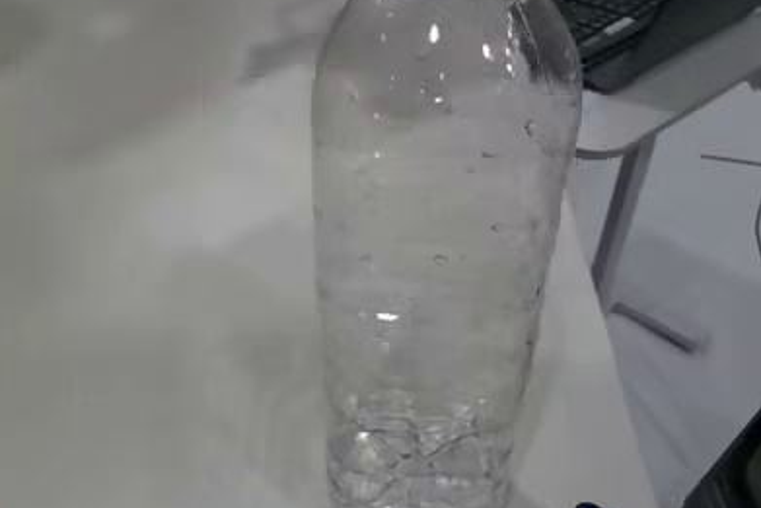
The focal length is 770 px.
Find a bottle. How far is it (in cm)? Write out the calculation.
Position in the image: (438, 238)
Edge pixels: (314, 192), (561, 192)
Span in the image = 561 - 314 = 247 px
Real span ~ 5.6 cm
Depth = focal length * real span / span in the image = 770 * 5.6 / 247 = 17.5 cm
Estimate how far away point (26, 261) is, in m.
0.40
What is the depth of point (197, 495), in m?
0.28
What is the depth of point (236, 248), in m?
0.40
